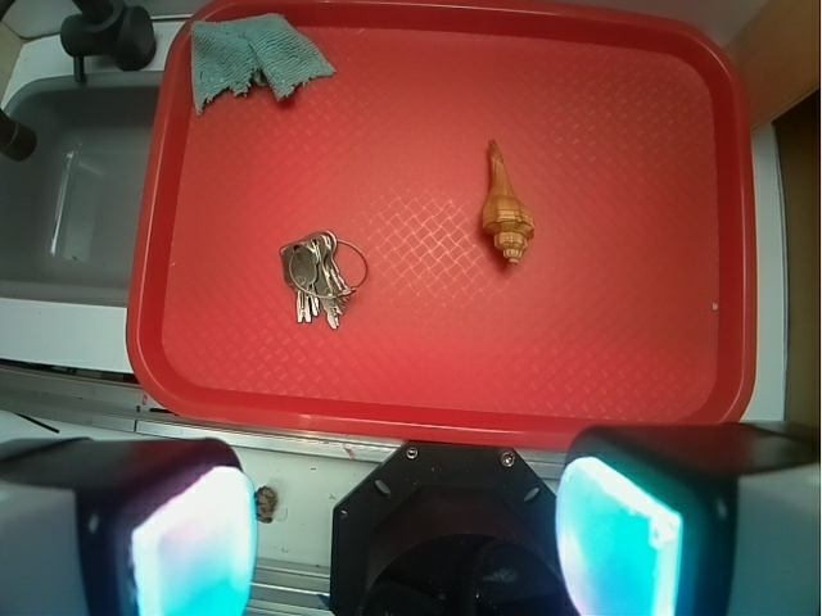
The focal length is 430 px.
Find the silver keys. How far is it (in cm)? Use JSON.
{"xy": [319, 275], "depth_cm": 28.0}
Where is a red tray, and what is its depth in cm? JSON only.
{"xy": [719, 231], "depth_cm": 28.6}
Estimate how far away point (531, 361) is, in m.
0.28
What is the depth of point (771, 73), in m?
0.25
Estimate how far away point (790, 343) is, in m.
0.28
